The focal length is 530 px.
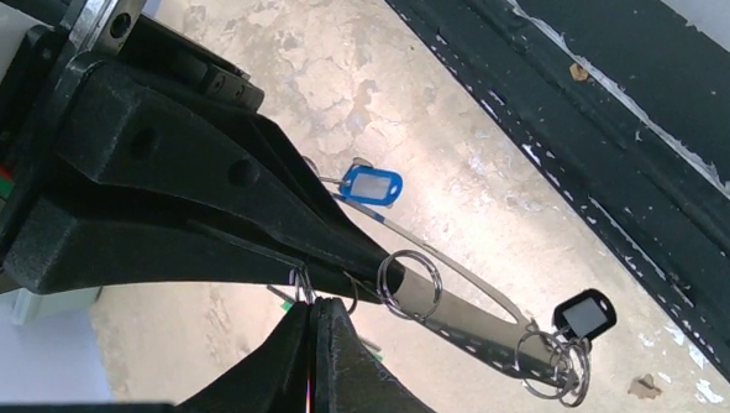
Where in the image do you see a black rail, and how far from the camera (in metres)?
(681,155), 0.287 metres

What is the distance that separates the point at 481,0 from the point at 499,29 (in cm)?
2.8

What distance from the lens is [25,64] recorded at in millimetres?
105

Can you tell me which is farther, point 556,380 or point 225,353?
point 225,353

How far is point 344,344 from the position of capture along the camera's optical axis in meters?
0.11

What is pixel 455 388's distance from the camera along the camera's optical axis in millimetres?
382

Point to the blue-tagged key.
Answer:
[369, 184]

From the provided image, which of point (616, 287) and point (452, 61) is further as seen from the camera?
point (452, 61)

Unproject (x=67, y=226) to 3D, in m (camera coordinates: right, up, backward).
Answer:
(-0.062, -0.004, -0.109)

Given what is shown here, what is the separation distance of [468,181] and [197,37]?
1.392 ft

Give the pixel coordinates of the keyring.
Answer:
(436, 297)

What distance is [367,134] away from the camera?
1.469 ft

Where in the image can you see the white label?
(584, 315)

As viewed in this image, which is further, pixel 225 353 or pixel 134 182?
pixel 225 353

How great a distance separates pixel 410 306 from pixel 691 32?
0.751 ft

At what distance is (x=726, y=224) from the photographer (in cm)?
27.4

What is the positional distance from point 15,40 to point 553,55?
30.8 cm

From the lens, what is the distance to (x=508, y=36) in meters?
0.36

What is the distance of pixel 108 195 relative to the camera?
12.2cm

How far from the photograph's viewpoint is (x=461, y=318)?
178 millimetres

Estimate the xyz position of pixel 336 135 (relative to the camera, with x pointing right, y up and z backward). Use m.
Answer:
(-0.026, 0.063, -0.472)
